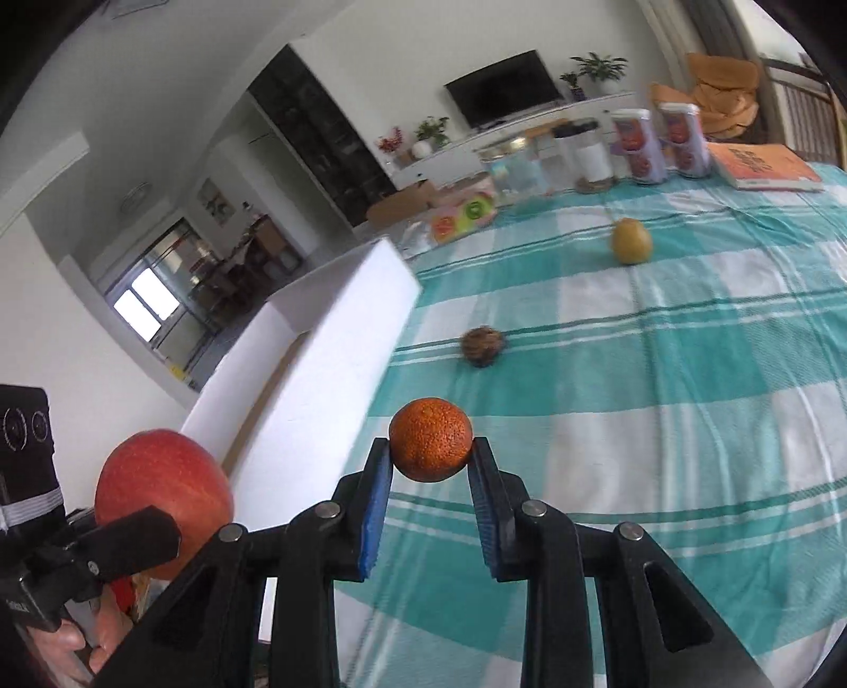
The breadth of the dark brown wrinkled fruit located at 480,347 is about 39 millimetres.
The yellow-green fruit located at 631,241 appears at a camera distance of 263 millimetres.
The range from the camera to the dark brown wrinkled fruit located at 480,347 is 293 millimetres.
